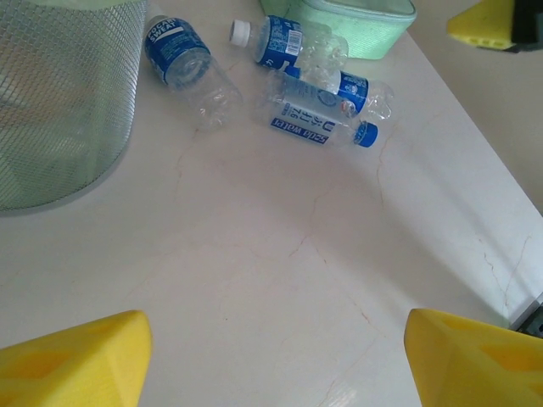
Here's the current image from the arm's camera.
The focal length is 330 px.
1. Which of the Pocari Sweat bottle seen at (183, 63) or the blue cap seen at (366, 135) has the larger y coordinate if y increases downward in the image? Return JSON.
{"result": "the blue cap"}
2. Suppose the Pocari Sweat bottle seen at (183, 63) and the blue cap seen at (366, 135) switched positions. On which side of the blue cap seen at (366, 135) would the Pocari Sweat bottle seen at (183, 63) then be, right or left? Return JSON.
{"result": "right"}
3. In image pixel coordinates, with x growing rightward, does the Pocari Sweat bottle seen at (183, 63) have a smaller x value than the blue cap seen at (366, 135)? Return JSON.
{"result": "yes"}
